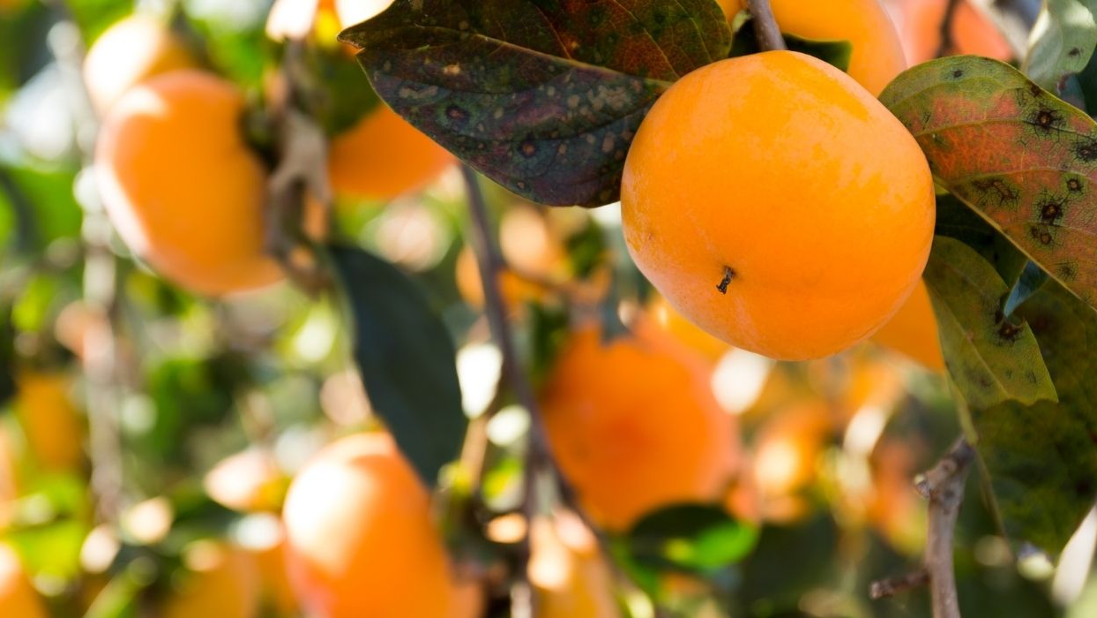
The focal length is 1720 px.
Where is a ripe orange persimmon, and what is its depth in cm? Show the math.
Pixel: (777, 207)
Endpoints: (650, 113), (904, 297)
Size in the image = √((904 - 650)² + (297 - 113)²) = 314 px
Physical size ≈ 6.8 cm
Depth = focal length · physical size / size in the image = 1720 · 6.8 / 314 = 37.2 cm
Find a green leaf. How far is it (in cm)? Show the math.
Pixel: (1052, 433)
Endpoints: (1033, 544), (1075, 298)
Size in the image = √((1075 - 1033)² + (544 - 298)²) = 250 px
Physical size ≈ 6.6 cm
Depth = focal length · physical size / size in the image = 1720 · 6.6 / 250 = 45.4 cm
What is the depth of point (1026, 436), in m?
0.459
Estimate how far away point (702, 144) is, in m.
0.374
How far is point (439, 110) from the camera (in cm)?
40.6
